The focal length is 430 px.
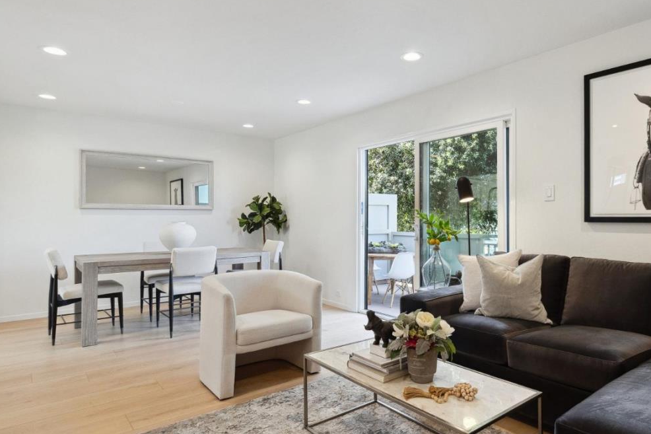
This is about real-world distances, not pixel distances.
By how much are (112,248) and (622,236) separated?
5652 mm

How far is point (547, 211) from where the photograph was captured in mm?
3158

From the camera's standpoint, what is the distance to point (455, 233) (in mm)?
3951

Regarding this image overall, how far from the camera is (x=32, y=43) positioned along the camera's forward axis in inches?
139

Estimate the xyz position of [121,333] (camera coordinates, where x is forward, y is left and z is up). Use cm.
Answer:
(463, 200, -117)

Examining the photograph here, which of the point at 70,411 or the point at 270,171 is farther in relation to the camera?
the point at 270,171

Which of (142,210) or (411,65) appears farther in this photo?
(142,210)

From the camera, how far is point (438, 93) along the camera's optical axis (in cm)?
415

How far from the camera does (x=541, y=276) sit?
279 cm

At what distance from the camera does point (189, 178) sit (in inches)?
253

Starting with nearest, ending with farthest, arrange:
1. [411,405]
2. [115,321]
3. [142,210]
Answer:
[411,405], [115,321], [142,210]

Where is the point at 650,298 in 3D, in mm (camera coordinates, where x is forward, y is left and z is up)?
(2247, -1882, -474)

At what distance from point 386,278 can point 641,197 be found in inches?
125

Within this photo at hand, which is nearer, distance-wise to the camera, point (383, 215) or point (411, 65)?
point (411, 65)

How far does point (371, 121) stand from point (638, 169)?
297cm

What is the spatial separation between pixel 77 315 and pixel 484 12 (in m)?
4.78

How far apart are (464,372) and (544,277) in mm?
1209

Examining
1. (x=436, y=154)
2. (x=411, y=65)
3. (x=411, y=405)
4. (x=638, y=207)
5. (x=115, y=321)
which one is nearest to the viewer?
(x=411, y=405)

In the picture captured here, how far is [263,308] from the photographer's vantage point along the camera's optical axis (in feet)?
11.4

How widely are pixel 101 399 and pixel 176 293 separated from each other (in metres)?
1.63

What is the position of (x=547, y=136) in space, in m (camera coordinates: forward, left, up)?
(3.16, -1.74, 0.63)

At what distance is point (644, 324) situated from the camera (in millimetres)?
2245

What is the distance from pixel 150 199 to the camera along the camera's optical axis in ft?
20.2
